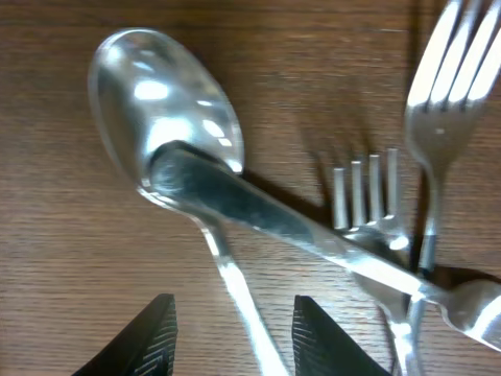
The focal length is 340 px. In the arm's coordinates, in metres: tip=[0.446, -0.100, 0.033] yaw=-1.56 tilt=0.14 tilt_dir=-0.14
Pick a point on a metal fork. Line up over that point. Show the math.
Metal fork: at (455, 76)
Spot straight below the gripper: (228, 246)
Offset right in the picture ≈ 0.076 m
Offset up in the picture ≈ 0.064 m
Picture right, in the arm's axes = (cos(yaw), sin(yaw)) = (cos(-1.56), sin(-1.56)) = (0.011, -1.000)
Picture up, in the arm's axes = (-sin(yaw), cos(yaw)) = (1.000, 0.011)
Move = offset right × picture right + offset up × picture up = 0.076 × (0.011, -1.000) + 0.064 × (1.000, 0.011) = (0.065, -0.075) m
New position = tip + move = (0.446, -0.100) + (0.065, -0.075) = (0.511, -0.175) m
Distance to move = √(0.065² + (-0.075)²) = 0.099 m
Lined up before moving (within 0.02 m)? 0.099 ≥ 0.02, so no
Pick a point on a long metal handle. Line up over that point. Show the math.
Long metal handle: at (265, 348)
Spot straight below the gripper: (228, 246)
Offset right in the picture ≈ 0.016 m
Offset up in the picture ≈ -0.049 m
Picture right, in the arm's axes = (cos(yaw), sin(yaw)) = (cos(-1.56), sin(-1.56)) = (0.011, -1.000)
Picture up, in the arm's axes = (-sin(yaw), cos(yaw)) = (1.000, 0.011)
Move = offset right × picture right + offset up × picture up = 0.016 × (0.011, -1.000) + (-0.049) × (1.000, 0.011) = (-0.049, -0.017) m
New position = tip + move = (0.446, -0.100) + (-0.049, -0.017) = (0.397, -0.117) m
Distance to move = √((-0.049)² + (-0.017)²) = 0.052 m
Lined up before moving (within 0.02 m)? 0.052 ≥ 0.02, so no
